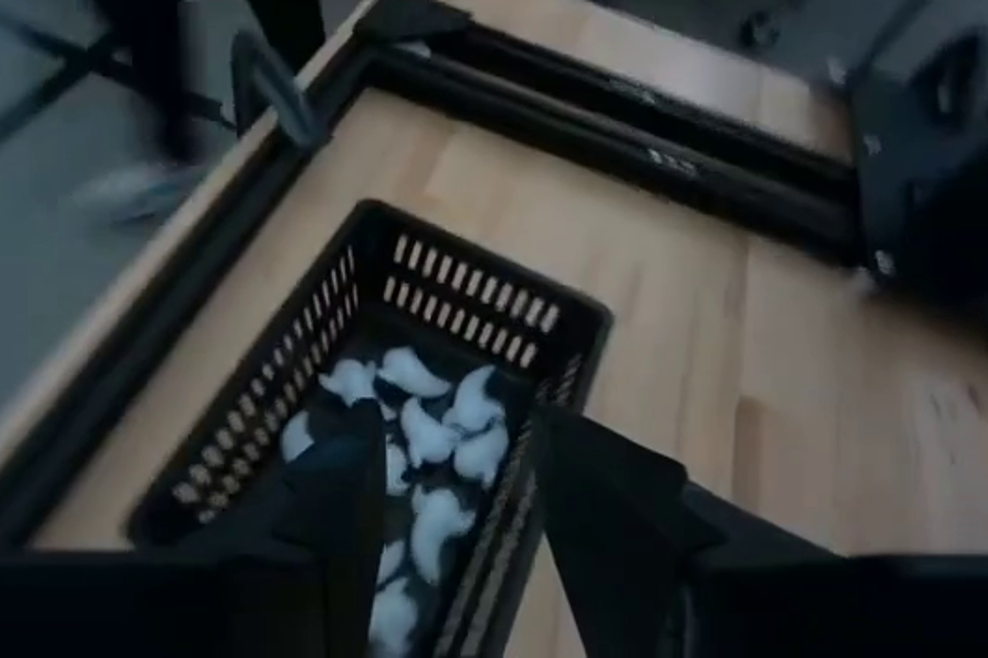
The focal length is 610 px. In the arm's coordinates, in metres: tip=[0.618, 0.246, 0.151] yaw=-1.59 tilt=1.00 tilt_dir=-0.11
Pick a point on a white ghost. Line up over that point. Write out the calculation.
White ghost: at (405, 371)
Where the gripper would land: (401, 604)
Error right in the picture ≈ -0.001 m
Error up in the picture ≈ 0.092 m
Picture right, in the arm's axes = (cos(yaw), sin(yaw)) = (cos(-1.59), sin(-1.59)) = (-0.019, -1.000)
Picture up, in the arm's axes = (-sin(yaw), cos(yaw)) = (1.000, -0.019)
Move = error right × picture right + error up × picture up = -0.001 × (-0.019, -1.000) + 0.092 × (1.000, -0.019) = (0.092, -0.001) m
Target = tip + move = (0.618, 0.246) + (0.092, -0.001) = (0.710, 0.245) m
Distance to move = √(0.092² + (-0.001)²) = 0.092 m
Lined up to begin with (within 0.02 m)? 0.092 ≥ 0.02, so no
